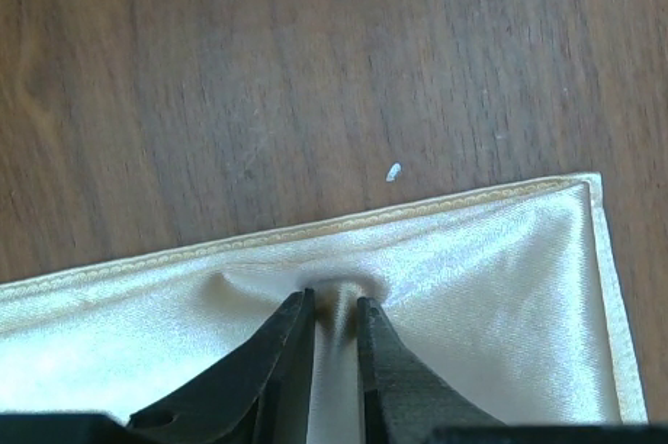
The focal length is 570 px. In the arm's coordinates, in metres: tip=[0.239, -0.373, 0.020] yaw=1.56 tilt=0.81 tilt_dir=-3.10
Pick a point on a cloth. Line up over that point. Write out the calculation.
Cloth: at (494, 280)
Spot straight below the gripper: (336, 307)
Gap right in the image ≈ 0.042 m
Gap up in the image ≈ 0.007 m
Image right, in the arm's axes = (cos(yaw), sin(yaw)) = (cos(1.56), sin(1.56)) = (0.011, 1.000)
Image up, in the arm's axes = (-sin(yaw), cos(yaw)) = (-1.000, 0.011)
Move = gap right × image right + gap up × image up = 0.042 × (0.011, 1.000) + 0.007 × (-1.000, 0.011) = (-0.007, 0.042) m
New position = tip + move = (0.239, -0.373) + (-0.007, 0.042) = (0.232, -0.331) m
Length of the move = √((-0.007)² + 0.042²) = 0.043 m
Already lined up (within 0.02 m)? 0.043 ≥ 0.02, so no
